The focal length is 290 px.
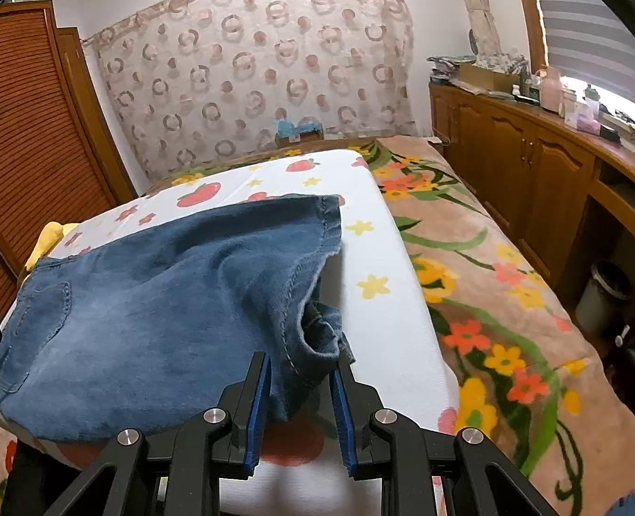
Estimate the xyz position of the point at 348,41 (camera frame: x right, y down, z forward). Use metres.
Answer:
(0.230, -1.464, 1.580)

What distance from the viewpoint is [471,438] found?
60 mm

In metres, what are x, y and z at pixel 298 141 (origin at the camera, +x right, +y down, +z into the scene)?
(-0.110, -0.759, 1.806)

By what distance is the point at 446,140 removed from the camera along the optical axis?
5.882 feet

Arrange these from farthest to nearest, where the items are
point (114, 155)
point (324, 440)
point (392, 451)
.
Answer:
point (114, 155), point (324, 440), point (392, 451)

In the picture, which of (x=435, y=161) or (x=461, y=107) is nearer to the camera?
(x=435, y=161)

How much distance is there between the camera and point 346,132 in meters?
1.967

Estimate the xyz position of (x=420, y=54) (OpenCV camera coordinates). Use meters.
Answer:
(0.740, -1.455, 1.616)

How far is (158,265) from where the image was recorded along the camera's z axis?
25.0cm

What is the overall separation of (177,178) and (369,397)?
1.590m

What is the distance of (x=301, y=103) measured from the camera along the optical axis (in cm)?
186.5

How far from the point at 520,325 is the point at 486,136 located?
130.9 cm

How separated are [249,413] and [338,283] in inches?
7.45

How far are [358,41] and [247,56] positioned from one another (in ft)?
2.442

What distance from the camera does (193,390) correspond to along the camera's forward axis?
14.5 cm

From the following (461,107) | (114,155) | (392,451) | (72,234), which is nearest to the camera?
(392,451)

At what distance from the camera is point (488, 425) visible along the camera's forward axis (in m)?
0.299

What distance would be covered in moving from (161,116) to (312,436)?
2.336 metres

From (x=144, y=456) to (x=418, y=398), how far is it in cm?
16.5

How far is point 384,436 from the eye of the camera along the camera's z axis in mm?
66

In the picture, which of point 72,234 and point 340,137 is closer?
point 72,234

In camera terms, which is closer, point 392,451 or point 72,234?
point 392,451

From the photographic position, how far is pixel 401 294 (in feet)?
0.785
